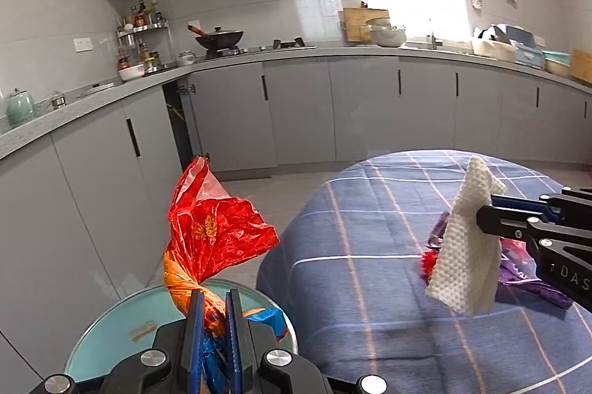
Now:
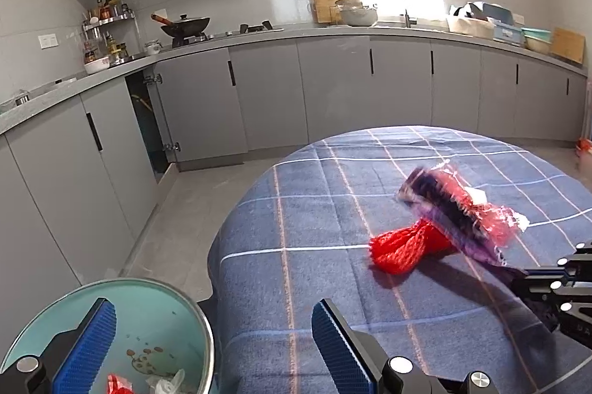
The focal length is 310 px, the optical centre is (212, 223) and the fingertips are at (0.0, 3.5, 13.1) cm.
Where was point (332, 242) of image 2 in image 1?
[387, 252]
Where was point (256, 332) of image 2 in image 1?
[336, 325]
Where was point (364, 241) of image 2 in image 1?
[413, 252]
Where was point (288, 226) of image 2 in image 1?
[349, 237]
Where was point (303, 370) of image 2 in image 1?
[379, 355]
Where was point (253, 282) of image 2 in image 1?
[327, 284]
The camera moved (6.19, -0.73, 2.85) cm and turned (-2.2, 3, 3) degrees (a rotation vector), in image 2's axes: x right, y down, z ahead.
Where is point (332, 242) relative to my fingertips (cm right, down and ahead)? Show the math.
In image 1: (387, 252)
Lens distortion: too large to triangulate
Depth by eye ≈ 27.4 cm
Right of the camera ≈ 11.2 cm
Down from the camera ≈ 1.8 cm
From the fingertips = (right, down, depth) - fingertips = (11.2, 1.8, 27.4) - (0.0, 3.5, 13.1) = (11.2, -1.7, 14.3) cm
Between the fingers? no
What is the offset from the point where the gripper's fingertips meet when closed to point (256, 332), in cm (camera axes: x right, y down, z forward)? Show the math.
In image 1: (336, 325)
Lens distortion: too large to triangulate
Depth by eye ≈ 20.6 cm
Right of the camera ≈ 3.1 cm
Down from the camera ≈ 7.6 cm
From the fingertips = (right, down, depth) - fingertips = (3.1, 7.6, 20.6) - (0.0, 3.5, 13.1) = (3.1, 4.1, 7.5) cm
Between the fingers? no
